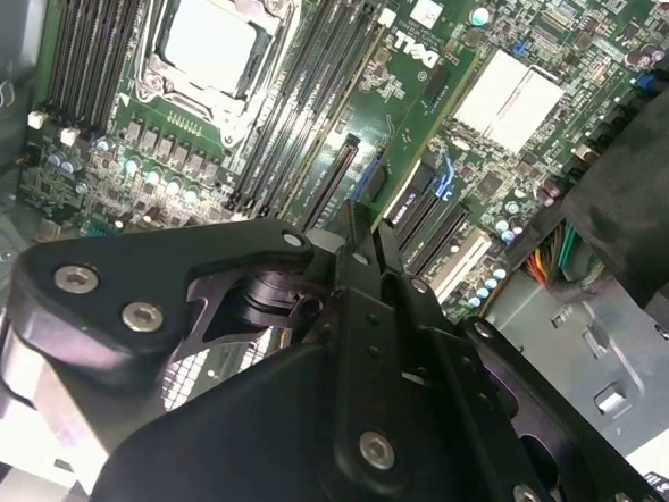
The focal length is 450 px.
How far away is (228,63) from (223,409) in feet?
0.742

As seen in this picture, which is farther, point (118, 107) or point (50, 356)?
point (118, 107)

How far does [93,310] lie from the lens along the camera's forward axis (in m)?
0.069

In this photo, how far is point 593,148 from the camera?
0.261 metres

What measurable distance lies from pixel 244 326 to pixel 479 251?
20.9cm

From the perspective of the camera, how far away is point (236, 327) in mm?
110

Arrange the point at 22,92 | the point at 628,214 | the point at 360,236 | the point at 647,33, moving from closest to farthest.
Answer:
the point at 360,236 < the point at 628,214 < the point at 647,33 < the point at 22,92

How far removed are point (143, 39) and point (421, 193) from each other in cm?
18.5

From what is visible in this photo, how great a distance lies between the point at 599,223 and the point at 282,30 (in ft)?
0.627

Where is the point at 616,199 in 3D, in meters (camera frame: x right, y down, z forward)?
(0.136, -0.025, 0.216)

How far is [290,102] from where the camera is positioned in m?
0.263

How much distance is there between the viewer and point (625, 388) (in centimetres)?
19.6

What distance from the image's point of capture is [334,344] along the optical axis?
0.087m

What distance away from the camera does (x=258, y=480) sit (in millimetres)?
61

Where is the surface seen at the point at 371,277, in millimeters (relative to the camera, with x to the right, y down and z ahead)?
(10, 7, 127)

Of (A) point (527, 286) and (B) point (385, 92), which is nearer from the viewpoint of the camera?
(B) point (385, 92)

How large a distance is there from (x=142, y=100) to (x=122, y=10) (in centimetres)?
4.8

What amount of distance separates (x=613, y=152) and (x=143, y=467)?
257mm

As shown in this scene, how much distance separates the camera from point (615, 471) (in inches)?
3.58

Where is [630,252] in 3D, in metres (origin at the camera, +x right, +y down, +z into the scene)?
(0.129, 0.001, 0.195)

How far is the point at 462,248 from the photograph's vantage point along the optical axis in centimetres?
29.5

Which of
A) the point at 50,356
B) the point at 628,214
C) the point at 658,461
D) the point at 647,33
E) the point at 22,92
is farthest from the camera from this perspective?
the point at 22,92
